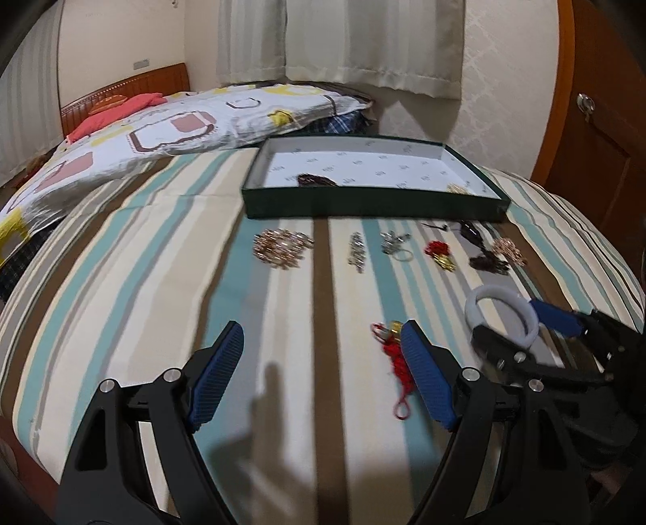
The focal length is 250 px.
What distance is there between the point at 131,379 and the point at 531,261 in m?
0.392

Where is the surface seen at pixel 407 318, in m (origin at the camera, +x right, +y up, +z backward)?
(0.059, -0.040, -0.164)

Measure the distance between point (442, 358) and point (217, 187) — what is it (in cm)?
31.4

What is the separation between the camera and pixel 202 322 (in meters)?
0.154

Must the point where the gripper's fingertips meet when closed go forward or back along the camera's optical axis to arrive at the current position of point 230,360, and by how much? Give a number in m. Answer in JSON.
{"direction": "back", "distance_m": 0.037}

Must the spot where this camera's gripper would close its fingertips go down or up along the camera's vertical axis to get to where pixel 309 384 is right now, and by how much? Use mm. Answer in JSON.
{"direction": "down", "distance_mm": 35}

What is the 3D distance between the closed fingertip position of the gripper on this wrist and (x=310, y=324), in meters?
0.030

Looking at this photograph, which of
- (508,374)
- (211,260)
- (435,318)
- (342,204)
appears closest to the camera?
(508,374)

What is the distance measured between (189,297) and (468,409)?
0.605 ft

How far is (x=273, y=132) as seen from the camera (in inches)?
26.29

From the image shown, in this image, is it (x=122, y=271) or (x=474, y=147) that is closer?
(x=122, y=271)

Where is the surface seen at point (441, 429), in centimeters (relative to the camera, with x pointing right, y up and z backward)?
(6.7, -9.6, -10.6)

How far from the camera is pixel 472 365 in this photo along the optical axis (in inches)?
5.27

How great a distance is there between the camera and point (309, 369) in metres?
0.136

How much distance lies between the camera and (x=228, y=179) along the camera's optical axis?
31.6 centimetres

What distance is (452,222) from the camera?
259 millimetres

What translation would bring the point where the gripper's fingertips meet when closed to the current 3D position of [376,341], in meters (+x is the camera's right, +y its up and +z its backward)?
(0.034, -0.017, -0.020)

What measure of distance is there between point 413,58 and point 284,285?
90.5 centimetres

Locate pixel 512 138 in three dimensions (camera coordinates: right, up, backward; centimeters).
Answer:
(65.9, 42.6, -59.7)

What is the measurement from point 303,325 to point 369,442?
0.280ft

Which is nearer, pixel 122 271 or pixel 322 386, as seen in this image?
pixel 322 386

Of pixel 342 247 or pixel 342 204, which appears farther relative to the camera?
pixel 342 204

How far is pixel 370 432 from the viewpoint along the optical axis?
10.8 centimetres

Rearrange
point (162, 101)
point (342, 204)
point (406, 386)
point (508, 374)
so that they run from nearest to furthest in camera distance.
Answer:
point (508, 374) → point (406, 386) → point (342, 204) → point (162, 101)

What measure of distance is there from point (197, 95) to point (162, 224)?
60.44 inches

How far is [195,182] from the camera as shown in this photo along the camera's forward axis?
31.2cm

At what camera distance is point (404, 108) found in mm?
820
